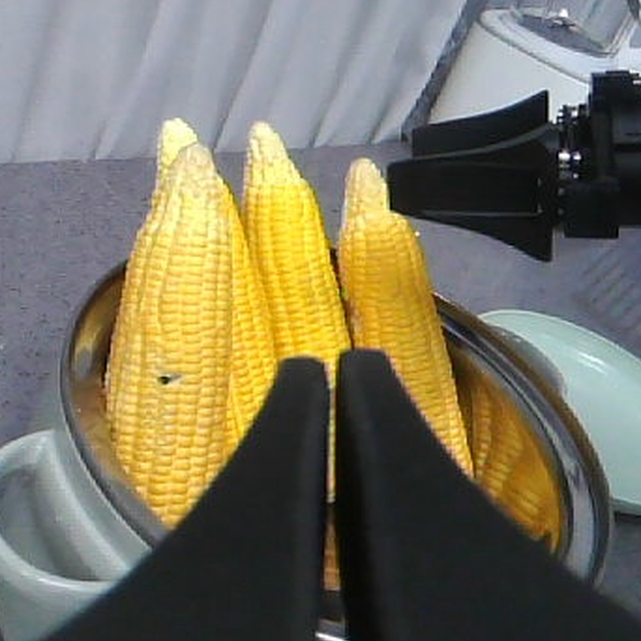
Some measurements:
Q: From the tips of the fingers, how far forward along the approach axis is the corn near (x=381, y=261)?
A. 17.3 centimetres
B. 6.0 centimetres
C. 10.2 centimetres
D. 29.2 centimetres
A: D.
Q: The corn near (x=381, y=261): left or right of the hand?
A. right
B. left
A: A.
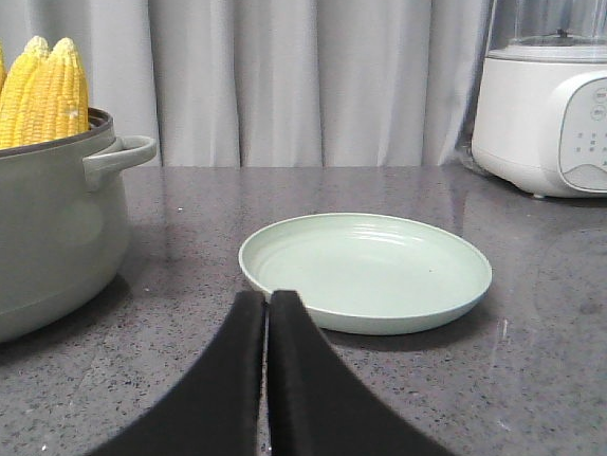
Q: From the tips of the fingers, how far forward along the approach axis is the pot?
A. 27.9 centimetres
B. 19.8 centimetres
A: B.
Q: The pot: left or right of the hand?
A. right
B. left
A: B.
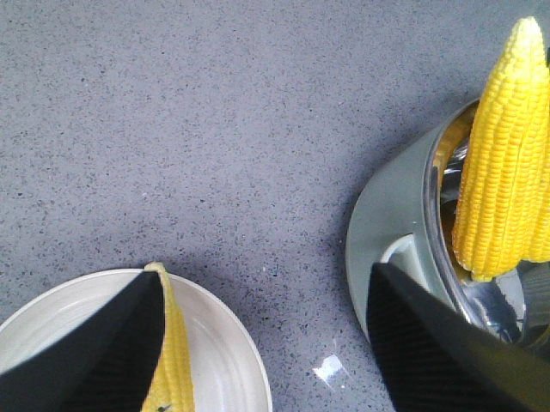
Q: From the tips of the fingers, how far forward along the approach axis is the cream plate?
A. 3.6 centimetres
B. 13.7 centimetres
C. 7.0 centimetres
D. 1.8 centimetres
A: B.
Q: The cream plate: left or right of the hand?
A. left
B. right
A: A.
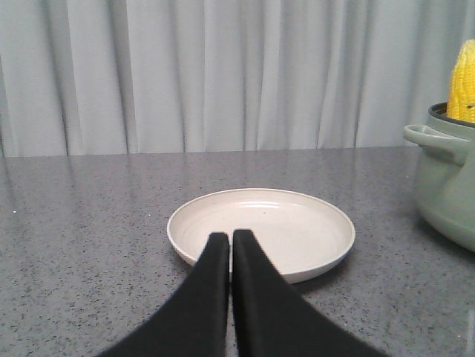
Q: From the tips of the fingers, how far forward along the approach axis is the corn?
A. 29.5 centimetres
B. 15.3 centimetres
A: A.
Q: The pale plate: left or right of the hand?
A. left
B. right
A: B.
